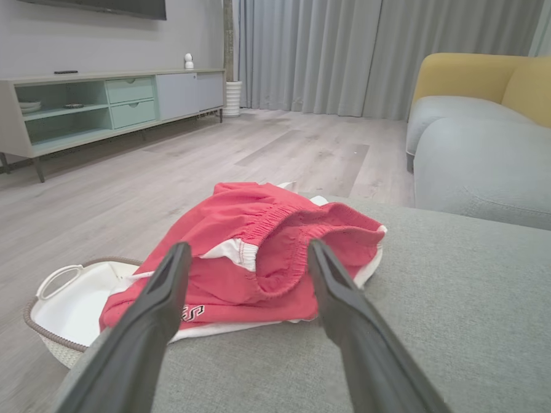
* **the spot at (299, 75) distance to camera:** 12.7 feet
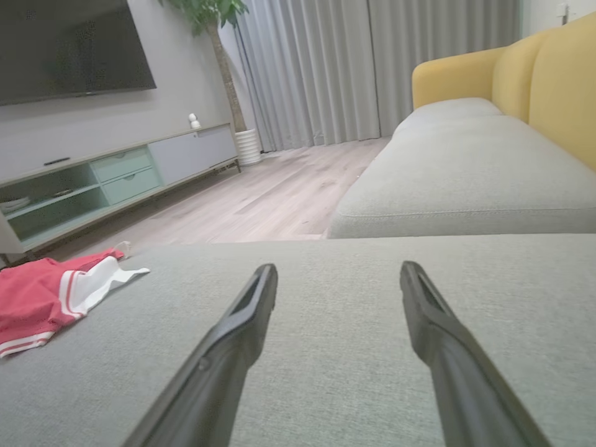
* **the spot at (212, 68) distance to camera:** 11.9 feet
